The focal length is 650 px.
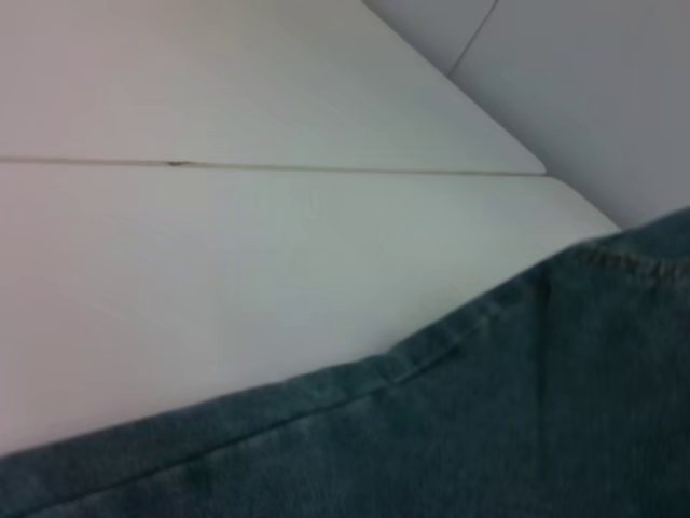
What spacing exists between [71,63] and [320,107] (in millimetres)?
198

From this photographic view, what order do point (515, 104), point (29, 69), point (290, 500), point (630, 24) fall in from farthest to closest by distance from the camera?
point (515, 104)
point (630, 24)
point (29, 69)
point (290, 500)

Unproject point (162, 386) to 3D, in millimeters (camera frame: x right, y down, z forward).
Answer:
(-64, 45, 240)

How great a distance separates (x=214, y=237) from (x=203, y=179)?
0.164ft

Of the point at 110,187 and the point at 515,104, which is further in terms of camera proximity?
the point at 515,104

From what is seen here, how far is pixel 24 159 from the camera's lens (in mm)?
298

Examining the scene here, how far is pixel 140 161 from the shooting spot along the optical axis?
34.4cm

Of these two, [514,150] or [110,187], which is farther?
[514,150]

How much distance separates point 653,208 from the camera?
26.63 inches

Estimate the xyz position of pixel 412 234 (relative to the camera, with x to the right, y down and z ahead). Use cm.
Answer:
(4.9, -1.9, 43.3)

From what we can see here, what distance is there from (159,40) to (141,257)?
239 mm

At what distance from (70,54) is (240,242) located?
0.167 m

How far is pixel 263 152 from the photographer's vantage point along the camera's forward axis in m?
0.418

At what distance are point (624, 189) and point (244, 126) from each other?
44.8 cm

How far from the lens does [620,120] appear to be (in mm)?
690

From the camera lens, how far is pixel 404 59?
761mm

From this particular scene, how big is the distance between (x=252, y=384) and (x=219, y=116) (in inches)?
8.72

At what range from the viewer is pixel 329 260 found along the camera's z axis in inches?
14.18

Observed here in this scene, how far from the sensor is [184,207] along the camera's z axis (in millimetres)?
331

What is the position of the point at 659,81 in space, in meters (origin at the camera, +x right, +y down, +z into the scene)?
(0.321, -0.182, 0.662)

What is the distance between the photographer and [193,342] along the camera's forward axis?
0.868 ft

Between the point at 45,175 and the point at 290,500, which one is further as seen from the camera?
the point at 45,175

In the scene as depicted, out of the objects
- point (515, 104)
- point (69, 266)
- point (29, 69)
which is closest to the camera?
point (69, 266)
